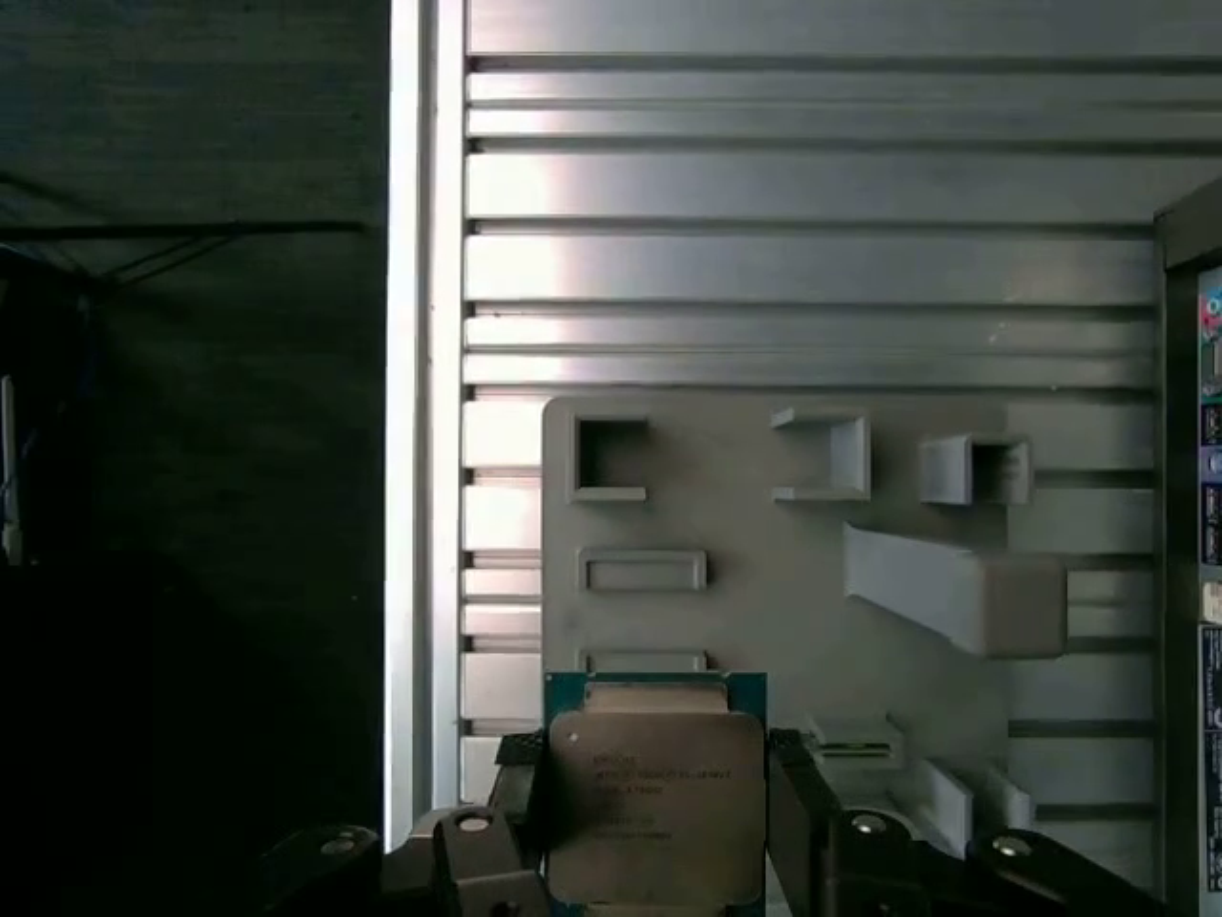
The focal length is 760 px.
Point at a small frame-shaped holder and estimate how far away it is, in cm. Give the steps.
Position in the image: (969, 469)
Edge pixels: (921, 469), (1032, 469)
Size in the image = 1032 - 921 = 111 px
Real size: about 4.6 cm
Depth = focal length * real size / size in the image = 760 * 4.6 / 111 = 31.5 cm
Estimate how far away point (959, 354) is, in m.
0.361
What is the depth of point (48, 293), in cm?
119.5
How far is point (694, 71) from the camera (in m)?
0.365
